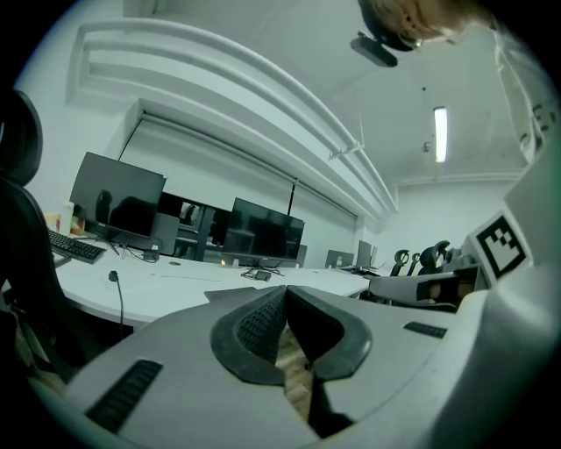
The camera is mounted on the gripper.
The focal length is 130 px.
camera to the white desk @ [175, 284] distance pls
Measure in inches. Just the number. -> 16.5
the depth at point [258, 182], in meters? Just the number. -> 1.315
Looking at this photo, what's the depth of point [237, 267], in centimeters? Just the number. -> 91.6
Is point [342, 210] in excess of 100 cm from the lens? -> yes
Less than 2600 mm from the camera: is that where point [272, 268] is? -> yes
